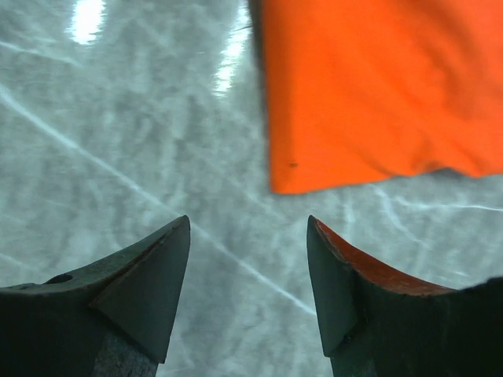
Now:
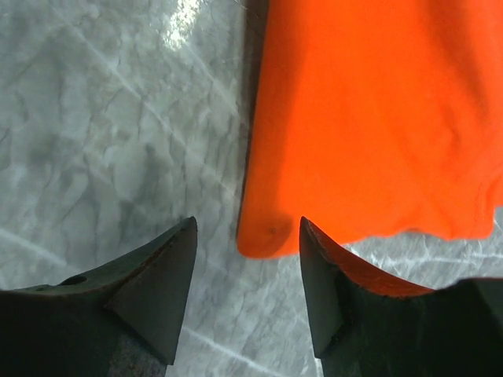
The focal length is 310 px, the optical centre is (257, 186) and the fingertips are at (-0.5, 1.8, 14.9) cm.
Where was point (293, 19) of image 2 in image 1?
out of view
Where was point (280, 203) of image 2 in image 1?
[299, 141]
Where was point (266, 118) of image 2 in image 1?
[275, 74]
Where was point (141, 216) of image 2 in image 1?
[190, 152]
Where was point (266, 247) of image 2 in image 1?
[292, 181]
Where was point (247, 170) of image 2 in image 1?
[268, 115]
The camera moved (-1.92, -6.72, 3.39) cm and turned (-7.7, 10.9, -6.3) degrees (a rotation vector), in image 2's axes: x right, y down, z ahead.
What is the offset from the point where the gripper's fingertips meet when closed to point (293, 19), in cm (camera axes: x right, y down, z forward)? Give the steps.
Match in image 1: out of view, so can't triangulate
Depth by eye ≈ 13.3 cm
Right of the camera = (x − centre x) × depth / focal length = (293 − 257) × 13.3 / 310 = 1.5 cm
Down from the camera = (y − centre y) × depth / focal length = (19 − 186) × 13.3 / 310 = -7.2 cm
Offset = (right, down, depth) − fingertips = (1.5, -7.2, 13.3) − (-0.5, 1.8, 14.9) = (2.0, -9.0, -1.6) cm
Between the fingers? no
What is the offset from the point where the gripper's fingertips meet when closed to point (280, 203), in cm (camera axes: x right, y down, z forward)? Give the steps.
Match in image 1: (299, 141)
Lens distortion: small
With the camera's turn undone = (299, 141) rotated by (7.7, -10.9, 6.3) degrees = (247, 100)
Parallax in y = 100 − 203 = -103 px
Pixels from centre = 100 − 186 = -86 px
Depth = (focal length × move down − pixels from centre × move ahead) / parallax = (310 × (-6.72) − (-86) × 3.39) / (-103) = (-2083.2 − (-291.54)) / (-103) = -1791.66 / (-103) = 17.4 cm
Right of the camera = (x − centre x) × depth / focal length = (280 − 257) × 17.4 / 310 = 1.3 cm
Down from the camera = (y − centre y) × depth / focal length = (203 − 186) × 17.4 / 310 = 1.0 cm
Offset = (right, down, depth) − fingertips = (1.3, 1.0, 17.4) − (-0.5, 1.8, 14.9) = (1.8, -0.8, 2.5) cm
Between the fingers? no
